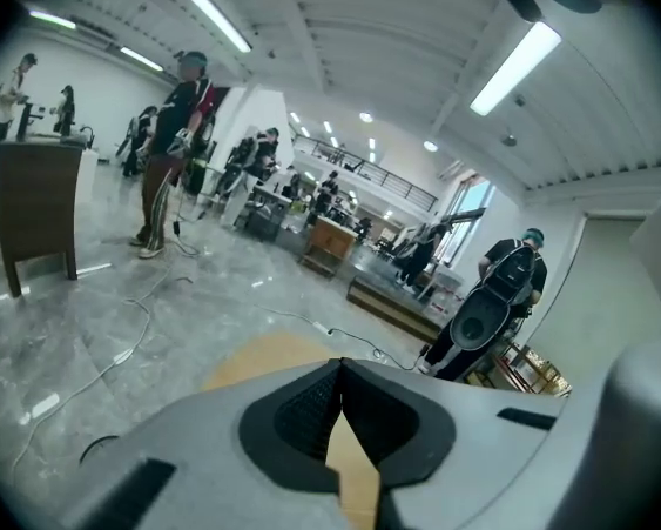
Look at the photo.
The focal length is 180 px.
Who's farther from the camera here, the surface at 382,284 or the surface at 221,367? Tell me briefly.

The surface at 382,284 is further away.

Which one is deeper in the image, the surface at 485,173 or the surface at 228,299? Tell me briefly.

I'd go with the surface at 485,173.

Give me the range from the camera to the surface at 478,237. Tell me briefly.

2.92 meters.

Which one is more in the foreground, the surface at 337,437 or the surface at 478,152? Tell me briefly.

Looks like the surface at 337,437.

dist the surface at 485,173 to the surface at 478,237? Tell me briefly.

About 1.40 meters apart.

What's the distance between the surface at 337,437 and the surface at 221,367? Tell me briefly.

It's about 0.31 meters.

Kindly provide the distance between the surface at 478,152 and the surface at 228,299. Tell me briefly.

Just about 3.62 meters.

